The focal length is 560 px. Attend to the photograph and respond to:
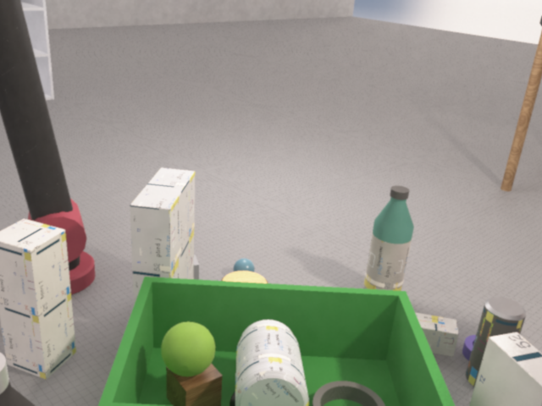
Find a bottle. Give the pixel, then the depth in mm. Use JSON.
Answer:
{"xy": [389, 244], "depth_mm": 937}

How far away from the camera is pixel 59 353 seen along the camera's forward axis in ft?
2.552

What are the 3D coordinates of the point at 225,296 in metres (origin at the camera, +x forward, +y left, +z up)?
(0.800, 0.066, -0.135)

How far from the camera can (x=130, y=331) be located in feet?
2.245

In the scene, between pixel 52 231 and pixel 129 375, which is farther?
pixel 52 231

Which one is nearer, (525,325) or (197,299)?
(197,299)

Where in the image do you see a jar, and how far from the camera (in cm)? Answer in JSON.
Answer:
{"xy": [269, 367], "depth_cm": 64.4}

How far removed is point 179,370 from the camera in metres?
0.685

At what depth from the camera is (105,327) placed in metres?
0.875

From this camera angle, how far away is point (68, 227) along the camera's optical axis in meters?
0.903

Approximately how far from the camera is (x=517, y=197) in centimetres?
151.0

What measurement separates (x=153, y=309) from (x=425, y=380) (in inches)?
15.16

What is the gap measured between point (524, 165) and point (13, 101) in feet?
4.945

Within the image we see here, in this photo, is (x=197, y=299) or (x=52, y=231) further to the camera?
(x=197, y=299)

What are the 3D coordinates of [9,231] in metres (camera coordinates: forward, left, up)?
(0.717, 0.342, -0.037)

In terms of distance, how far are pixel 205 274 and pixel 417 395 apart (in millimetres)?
471

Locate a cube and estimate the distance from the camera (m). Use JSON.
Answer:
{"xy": [195, 388], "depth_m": 0.695}

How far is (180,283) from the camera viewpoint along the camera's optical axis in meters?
0.790

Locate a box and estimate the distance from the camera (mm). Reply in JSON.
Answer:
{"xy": [163, 227], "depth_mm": 784}

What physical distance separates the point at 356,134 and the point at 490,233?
0.747m

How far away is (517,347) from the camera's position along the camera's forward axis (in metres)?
0.617
